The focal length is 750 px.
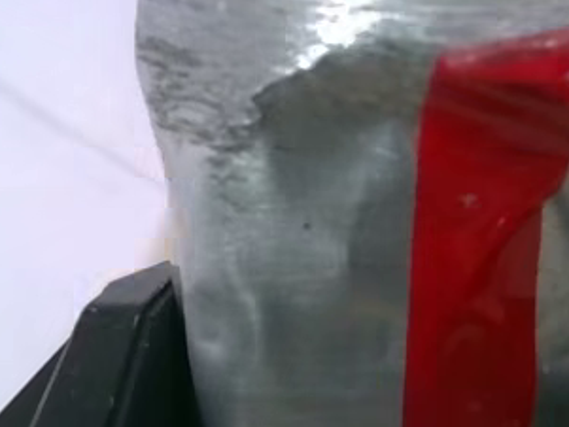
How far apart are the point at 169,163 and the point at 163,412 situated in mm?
28

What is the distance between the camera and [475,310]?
0.201ft

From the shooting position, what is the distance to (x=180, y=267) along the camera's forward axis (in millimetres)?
73

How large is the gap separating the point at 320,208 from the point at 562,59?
22 mm

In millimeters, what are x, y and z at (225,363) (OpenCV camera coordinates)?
(-5, 14, 71)

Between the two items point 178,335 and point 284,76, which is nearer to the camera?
point 284,76

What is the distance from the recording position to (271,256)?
0.210ft

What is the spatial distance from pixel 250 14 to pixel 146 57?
1.2 cm

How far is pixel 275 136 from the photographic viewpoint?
60 mm

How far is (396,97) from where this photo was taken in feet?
0.188

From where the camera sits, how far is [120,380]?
7.1cm

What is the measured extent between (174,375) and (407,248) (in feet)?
0.113

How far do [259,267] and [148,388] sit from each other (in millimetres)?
20

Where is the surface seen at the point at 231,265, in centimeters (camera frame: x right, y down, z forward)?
(-0.5, 0.5, 6.6)

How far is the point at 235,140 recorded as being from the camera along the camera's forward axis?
0.062 m

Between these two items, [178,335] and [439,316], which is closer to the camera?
[439,316]

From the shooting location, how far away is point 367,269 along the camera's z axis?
6.2cm

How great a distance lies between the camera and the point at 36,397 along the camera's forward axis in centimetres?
6.9

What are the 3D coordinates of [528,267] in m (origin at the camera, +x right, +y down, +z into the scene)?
(0.020, 0.004, 0.060)

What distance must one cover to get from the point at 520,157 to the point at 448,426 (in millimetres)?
25
